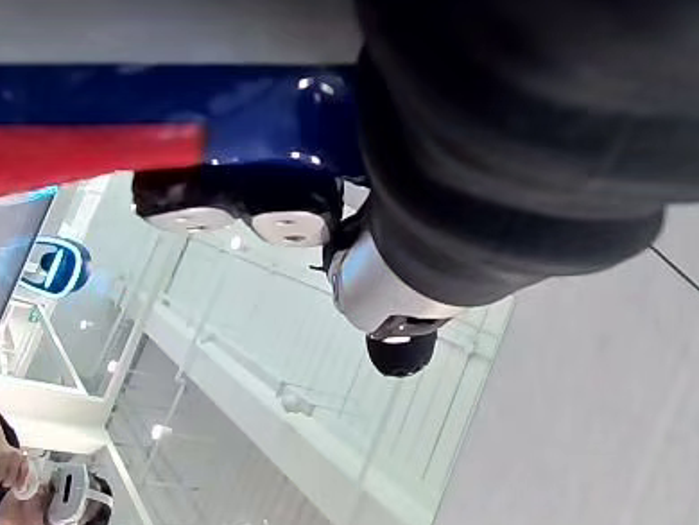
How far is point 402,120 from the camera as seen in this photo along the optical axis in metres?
0.063

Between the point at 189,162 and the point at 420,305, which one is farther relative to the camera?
the point at 420,305

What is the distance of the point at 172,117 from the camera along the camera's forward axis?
0.072 m

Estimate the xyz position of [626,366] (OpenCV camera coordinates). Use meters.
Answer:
(0.524, 0.198, 1.008)

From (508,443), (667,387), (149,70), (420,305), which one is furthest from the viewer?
(667,387)

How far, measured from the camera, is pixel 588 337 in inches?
36.42

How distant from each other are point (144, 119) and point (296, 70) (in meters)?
0.021

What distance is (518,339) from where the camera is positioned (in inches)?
32.34

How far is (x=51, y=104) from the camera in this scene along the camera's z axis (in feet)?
0.224

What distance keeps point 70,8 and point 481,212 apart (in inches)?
2.14

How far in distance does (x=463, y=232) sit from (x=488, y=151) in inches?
0.67

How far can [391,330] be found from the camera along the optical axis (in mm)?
122

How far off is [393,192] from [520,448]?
2.917 ft

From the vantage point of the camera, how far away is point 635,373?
1.029 m

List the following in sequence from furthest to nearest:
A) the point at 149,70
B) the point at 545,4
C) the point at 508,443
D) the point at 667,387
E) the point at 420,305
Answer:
the point at 667,387 > the point at 508,443 > the point at 420,305 > the point at 149,70 > the point at 545,4

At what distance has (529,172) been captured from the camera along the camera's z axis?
0.205 feet

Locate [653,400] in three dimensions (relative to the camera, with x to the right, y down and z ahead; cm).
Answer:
(61.8, 28.1, 108.3)

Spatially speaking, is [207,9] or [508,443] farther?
[508,443]

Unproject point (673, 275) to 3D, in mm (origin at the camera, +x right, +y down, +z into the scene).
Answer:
(647, 26, 1059)

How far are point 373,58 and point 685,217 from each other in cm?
118.5

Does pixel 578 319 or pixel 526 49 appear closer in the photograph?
pixel 526 49

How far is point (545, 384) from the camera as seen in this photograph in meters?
0.876

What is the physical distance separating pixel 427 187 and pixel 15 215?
1.411ft
